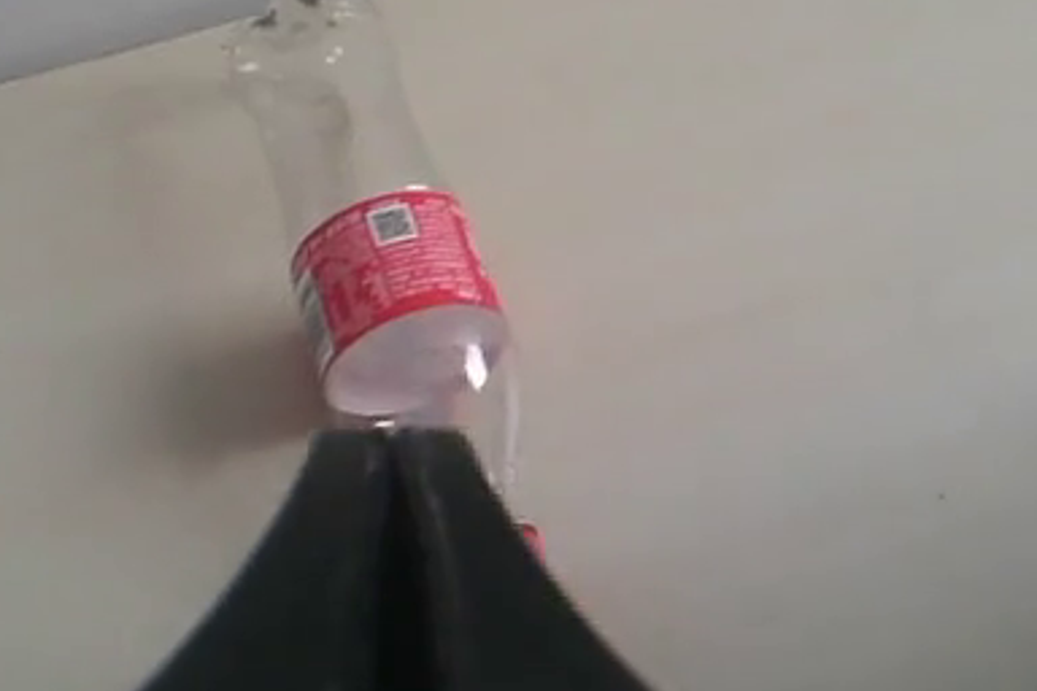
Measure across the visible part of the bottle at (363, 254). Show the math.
Real span ~ 5.9 cm
Endpoints: (291, 276), (467, 224)
Span in pixels = sqrt((467 - 291)**2 + (276 - 224)**2) = 184 px
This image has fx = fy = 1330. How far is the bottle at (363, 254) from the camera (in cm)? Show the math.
Depth = focal length * real span / span in pixels = 1330 * 5.9 / 184 = 42.6 cm
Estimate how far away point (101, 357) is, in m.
0.47
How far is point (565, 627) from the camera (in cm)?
8.4
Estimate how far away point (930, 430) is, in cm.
43.0
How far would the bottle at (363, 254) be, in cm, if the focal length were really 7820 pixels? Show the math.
Depth = focal length * real span / span in pixels = 7820 * 5.9 / 184 = 250.8 cm
